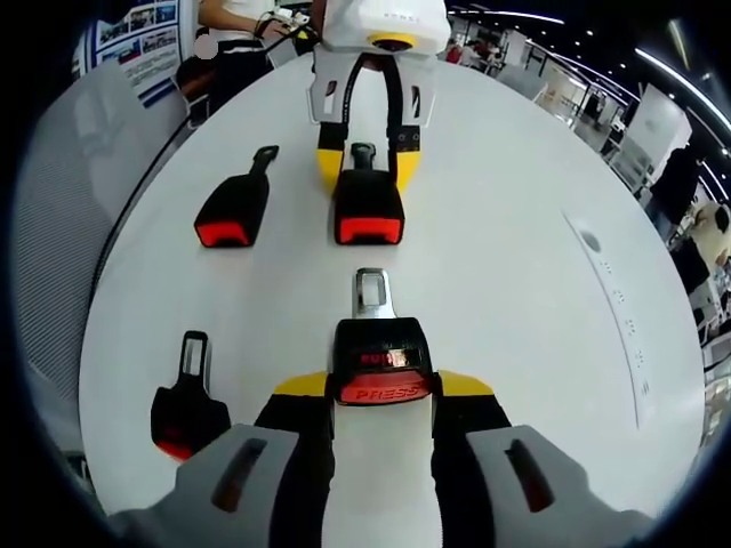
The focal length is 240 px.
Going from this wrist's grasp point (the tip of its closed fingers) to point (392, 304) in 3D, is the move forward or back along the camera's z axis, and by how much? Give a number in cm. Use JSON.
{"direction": "forward", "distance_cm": 3.8}

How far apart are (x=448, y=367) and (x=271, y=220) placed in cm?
18.1

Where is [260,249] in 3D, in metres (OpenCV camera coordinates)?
(-0.090, -0.018, 0.177)

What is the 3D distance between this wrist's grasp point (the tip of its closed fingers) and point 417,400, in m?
0.03

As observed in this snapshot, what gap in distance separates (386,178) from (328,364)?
0.15 metres

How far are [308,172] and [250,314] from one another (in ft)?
0.53

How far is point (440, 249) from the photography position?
19.5cm

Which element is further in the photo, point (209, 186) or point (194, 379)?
point (209, 186)

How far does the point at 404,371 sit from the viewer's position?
0.11m

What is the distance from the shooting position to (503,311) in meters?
0.17

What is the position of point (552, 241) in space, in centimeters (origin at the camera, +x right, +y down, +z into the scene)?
(20.4, -3.5, 22.1)

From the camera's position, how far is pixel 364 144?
25.9cm

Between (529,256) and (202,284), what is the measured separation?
29.2cm

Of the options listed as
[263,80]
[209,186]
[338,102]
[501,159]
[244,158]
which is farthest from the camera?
[263,80]

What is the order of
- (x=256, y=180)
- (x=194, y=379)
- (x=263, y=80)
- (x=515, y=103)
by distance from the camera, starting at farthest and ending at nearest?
(x=515, y=103), (x=263, y=80), (x=256, y=180), (x=194, y=379)

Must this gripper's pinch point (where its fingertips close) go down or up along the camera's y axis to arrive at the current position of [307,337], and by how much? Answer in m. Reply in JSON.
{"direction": "up", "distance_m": 0.020}

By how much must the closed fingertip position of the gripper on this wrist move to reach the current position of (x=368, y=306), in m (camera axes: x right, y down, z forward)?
(-0.007, -0.039, 0.030)

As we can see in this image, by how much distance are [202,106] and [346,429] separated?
2.01 meters

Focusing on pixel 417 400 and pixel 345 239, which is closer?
pixel 417 400

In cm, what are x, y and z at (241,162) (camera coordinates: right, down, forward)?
(-16.3, -13.5, 24.6)

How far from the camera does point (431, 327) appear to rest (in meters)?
0.16

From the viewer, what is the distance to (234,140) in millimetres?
280

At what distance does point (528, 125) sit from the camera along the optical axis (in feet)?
1.50

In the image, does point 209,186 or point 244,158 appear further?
point 244,158

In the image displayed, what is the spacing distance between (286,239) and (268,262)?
2.5cm

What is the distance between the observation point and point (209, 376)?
12.0 cm

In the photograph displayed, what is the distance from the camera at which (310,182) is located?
22.7 cm
